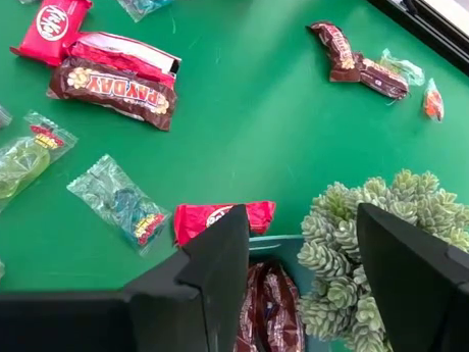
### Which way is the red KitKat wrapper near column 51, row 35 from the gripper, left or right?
left

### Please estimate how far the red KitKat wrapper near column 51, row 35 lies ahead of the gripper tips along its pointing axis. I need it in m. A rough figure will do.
around 0.19m

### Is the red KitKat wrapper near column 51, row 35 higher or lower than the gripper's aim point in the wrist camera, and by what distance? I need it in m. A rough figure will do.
0.06m up

